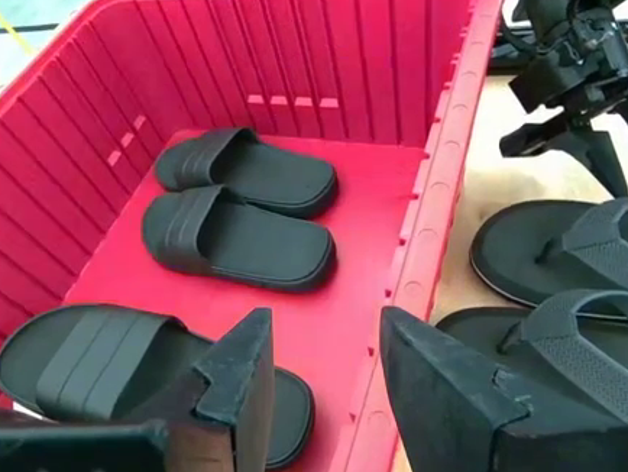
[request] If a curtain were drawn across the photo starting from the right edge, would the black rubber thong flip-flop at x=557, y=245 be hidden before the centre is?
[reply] yes
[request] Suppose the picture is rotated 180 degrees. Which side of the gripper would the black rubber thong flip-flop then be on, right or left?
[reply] left
